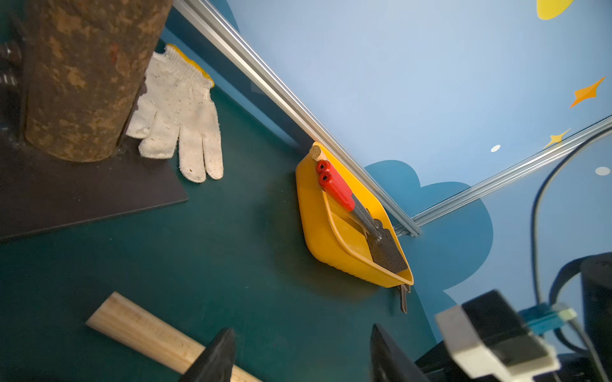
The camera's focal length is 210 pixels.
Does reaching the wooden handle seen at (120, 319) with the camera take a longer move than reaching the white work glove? no
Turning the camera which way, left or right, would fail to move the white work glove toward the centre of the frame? right
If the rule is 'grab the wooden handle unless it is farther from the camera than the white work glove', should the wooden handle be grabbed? yes
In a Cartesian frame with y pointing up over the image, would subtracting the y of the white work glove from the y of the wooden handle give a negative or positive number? negative
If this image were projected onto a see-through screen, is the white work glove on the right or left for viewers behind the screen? right
